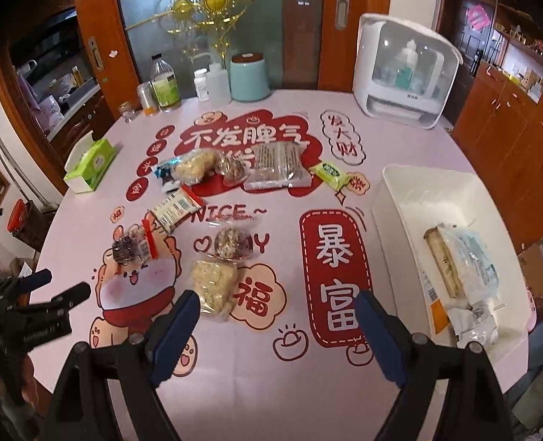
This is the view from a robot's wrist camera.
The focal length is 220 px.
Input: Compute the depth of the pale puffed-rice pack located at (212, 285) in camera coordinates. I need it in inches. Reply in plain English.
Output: Depth: 10.0 in.
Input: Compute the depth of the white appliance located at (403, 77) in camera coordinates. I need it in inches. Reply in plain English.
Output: Depth: 15.7 in.
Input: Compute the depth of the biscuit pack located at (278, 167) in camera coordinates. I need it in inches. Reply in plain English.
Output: Depth: 13.3 in.
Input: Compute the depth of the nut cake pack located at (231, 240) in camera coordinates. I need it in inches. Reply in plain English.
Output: Depth: 11.2 in.
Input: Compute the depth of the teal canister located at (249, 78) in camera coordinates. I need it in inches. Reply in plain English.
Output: Depth: 19.3 in.
